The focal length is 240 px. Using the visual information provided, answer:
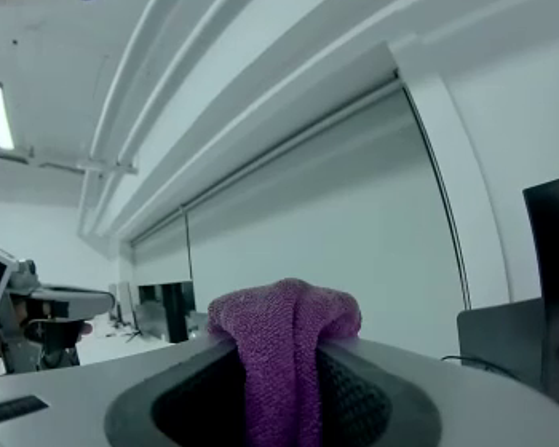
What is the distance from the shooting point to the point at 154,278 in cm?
237.3

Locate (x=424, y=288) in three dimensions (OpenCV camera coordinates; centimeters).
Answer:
(48.6, 22.2, 73.7)

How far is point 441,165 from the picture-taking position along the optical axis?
21.01 inches

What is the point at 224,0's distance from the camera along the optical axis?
1.931 ft

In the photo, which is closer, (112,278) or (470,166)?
(470,166)

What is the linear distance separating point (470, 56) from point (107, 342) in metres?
2.50

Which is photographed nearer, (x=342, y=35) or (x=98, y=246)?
(x=342, y=35)

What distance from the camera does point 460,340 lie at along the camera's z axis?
0.44 m

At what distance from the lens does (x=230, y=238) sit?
1.45 meters

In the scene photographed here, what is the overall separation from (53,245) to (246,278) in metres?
3.29

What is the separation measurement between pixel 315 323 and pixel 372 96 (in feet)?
3.15

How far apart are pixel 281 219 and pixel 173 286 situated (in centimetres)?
142.4

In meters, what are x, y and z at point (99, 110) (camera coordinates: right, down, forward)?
(-2.120, -1.303, 2.271)

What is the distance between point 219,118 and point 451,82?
1052 mm

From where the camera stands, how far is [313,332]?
0.10 metres

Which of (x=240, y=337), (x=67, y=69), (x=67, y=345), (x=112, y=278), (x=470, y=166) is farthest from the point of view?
(x=112, y=278)

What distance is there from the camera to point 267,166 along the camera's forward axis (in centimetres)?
124.7

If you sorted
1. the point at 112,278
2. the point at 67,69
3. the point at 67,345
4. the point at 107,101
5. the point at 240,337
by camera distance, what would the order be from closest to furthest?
1. the point at 240,337
2. the point at 67,345
3. the point at 107,101
4. the point at 67,69
5. the point at 112,278

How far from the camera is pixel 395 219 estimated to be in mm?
808

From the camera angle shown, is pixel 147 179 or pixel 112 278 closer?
pixel 147 179

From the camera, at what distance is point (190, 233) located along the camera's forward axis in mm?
1800

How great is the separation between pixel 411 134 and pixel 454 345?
735mm

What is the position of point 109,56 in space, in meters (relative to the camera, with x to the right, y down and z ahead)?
(-1.591, -1.537, 1.670)
